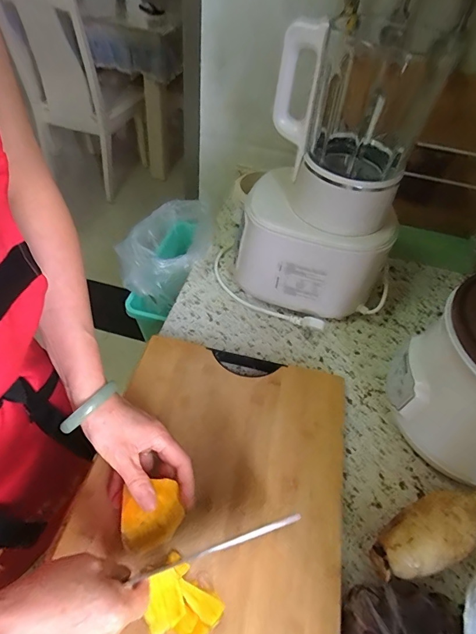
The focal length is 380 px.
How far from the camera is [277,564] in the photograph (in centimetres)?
39.7

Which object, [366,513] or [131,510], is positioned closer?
[131,510]

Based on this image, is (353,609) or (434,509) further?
(434,509)

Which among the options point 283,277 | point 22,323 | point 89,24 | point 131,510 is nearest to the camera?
point 22,323

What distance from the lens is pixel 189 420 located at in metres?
0.490

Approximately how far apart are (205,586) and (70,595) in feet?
0.501

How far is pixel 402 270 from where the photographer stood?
2.507 ft

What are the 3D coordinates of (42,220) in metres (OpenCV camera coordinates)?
(-0.183, -0.091, 0.357)

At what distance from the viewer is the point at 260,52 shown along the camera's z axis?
702mm

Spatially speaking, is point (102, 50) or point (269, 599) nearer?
point (269, 599)

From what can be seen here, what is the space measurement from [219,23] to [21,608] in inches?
33.82

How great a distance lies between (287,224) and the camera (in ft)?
1.830

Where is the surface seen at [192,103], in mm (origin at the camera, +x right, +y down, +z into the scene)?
(-97, -459, 816)

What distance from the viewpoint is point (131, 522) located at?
362mm

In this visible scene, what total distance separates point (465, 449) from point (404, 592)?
16.0 cm

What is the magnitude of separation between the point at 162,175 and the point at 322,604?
2.292 m

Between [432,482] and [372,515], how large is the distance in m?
0.098

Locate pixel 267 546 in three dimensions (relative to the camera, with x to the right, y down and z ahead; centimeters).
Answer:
(3.1, 24.5, 40.6)

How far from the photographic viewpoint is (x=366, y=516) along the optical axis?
45.5 cm

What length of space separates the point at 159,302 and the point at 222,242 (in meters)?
0.178

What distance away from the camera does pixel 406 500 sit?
0.472m

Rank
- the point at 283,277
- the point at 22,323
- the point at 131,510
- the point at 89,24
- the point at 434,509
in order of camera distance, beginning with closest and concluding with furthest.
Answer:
the point at 22,323 → the point at 131,510 → the point at 434,509 → the point at 283,277 → the point at 89,24

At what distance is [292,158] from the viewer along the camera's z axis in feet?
2.697
